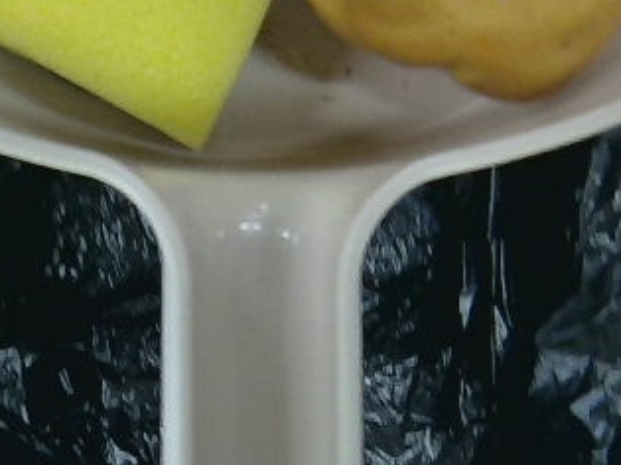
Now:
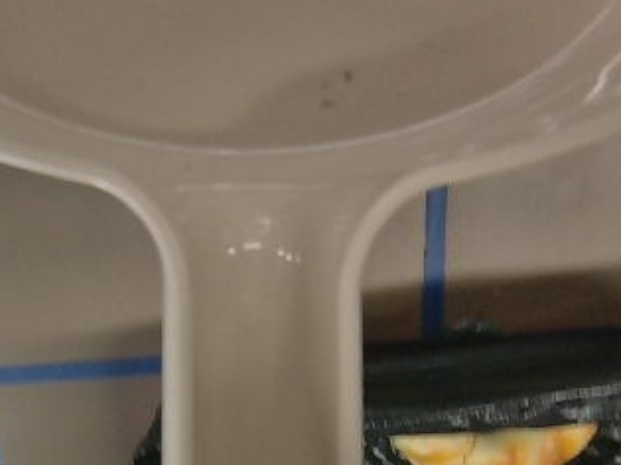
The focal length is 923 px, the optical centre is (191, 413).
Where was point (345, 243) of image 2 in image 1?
moved
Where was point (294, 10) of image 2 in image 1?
out of view
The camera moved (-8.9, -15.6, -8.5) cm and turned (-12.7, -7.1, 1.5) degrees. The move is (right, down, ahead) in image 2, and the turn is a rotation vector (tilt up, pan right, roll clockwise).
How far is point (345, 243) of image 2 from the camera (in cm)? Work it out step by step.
In image 1: it moved, so can't triangulate
Depth by eye: about 14.3 cm
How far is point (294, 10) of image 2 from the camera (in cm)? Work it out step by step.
In image 1: out of view, so can't triangulate
Depth by eye: about 21.9 cm
